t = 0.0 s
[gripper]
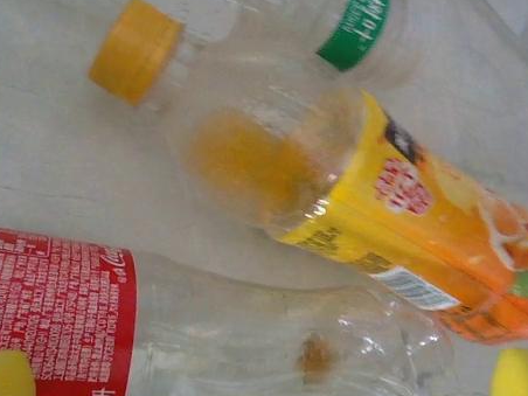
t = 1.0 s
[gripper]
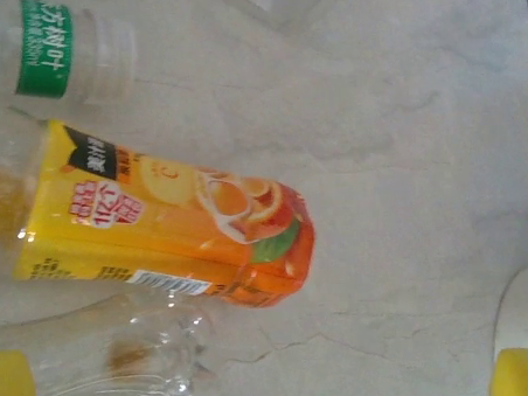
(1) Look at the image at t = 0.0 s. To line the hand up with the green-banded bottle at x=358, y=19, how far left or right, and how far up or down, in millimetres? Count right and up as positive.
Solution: +37, +58
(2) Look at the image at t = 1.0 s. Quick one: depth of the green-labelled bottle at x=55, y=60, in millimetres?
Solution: 181
